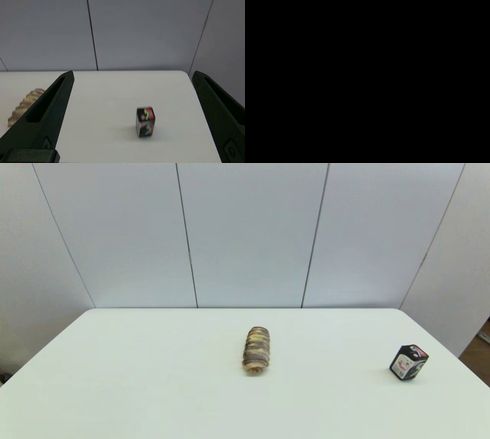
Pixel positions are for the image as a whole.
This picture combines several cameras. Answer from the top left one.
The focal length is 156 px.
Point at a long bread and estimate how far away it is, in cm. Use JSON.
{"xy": [24, 105], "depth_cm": 46.5}
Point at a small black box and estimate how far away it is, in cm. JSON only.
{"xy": [145, 121], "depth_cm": 37.1}
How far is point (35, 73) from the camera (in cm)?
66.0
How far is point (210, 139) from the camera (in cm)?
41.4
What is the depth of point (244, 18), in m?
0.531
